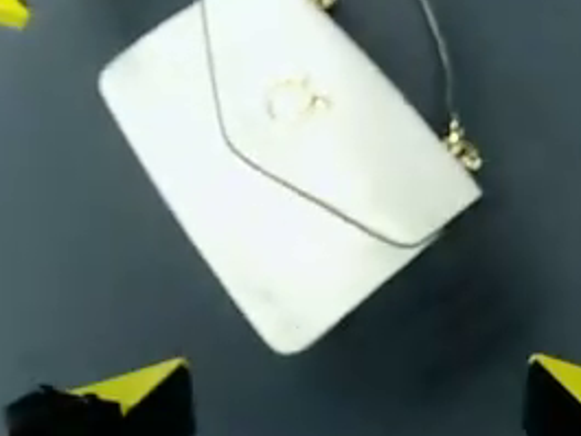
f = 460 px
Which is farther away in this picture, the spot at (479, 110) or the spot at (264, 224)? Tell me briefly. The more distant is the spot at (479, 110).
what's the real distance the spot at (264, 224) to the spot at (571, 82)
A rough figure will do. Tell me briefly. Around 22 cm.
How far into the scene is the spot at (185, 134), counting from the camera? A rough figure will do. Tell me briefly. About 25 cm from the camera.
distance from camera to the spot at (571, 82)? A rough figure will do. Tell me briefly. Its depth is about 26 cm.
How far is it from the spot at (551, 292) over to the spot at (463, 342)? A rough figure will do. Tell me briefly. That's roughly 6 cm.
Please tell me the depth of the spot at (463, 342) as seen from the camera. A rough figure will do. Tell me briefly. Its depth is about 26 cm.
